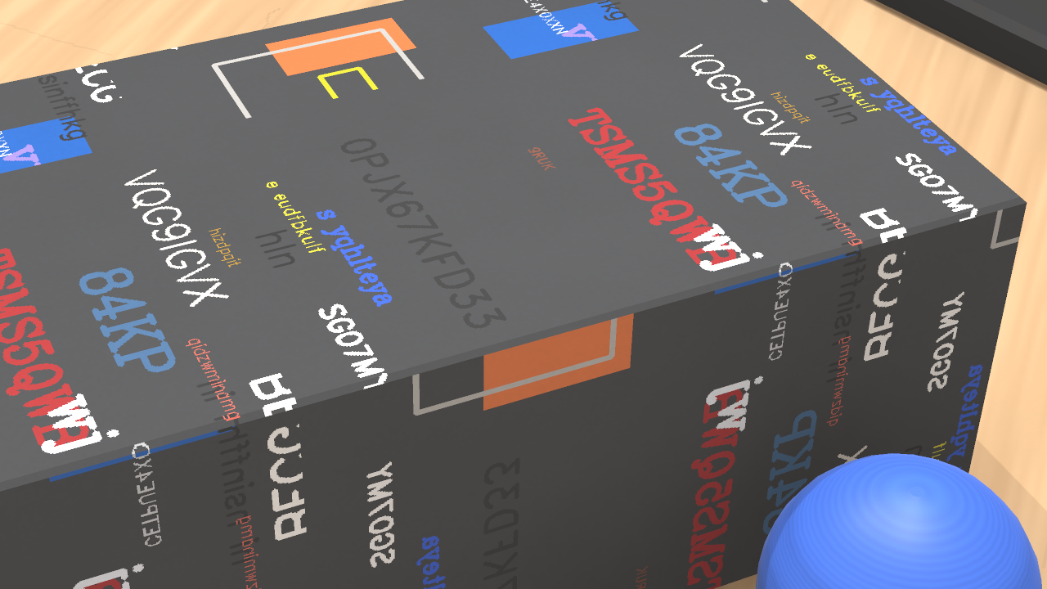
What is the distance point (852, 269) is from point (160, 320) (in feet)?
0.338

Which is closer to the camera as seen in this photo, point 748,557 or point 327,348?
point 327,348

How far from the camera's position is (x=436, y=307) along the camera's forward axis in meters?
0.275

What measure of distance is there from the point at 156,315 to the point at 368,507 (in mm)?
41

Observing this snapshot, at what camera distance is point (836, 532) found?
280mm

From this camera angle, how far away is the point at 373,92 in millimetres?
321

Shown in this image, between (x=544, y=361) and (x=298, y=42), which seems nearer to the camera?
(x=544, y=361)

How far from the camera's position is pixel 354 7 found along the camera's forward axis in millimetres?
479

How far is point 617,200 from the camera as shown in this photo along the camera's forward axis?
0.298 m

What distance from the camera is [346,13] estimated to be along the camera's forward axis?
1.124 feet

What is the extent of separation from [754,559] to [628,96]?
80 mm

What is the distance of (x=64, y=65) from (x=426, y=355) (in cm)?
21.9

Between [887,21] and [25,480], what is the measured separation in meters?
0.293

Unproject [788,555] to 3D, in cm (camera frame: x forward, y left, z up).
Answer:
(28.4, -3.9, -3.8)

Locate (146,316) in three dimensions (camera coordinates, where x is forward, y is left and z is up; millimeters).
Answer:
(273, 53, -3)

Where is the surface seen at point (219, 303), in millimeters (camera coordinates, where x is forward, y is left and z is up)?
(275, 43, -1)

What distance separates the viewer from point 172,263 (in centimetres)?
28.3

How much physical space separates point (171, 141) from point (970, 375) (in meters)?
0.136

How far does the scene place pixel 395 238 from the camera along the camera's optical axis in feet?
0.947

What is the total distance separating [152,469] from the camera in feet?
0.833
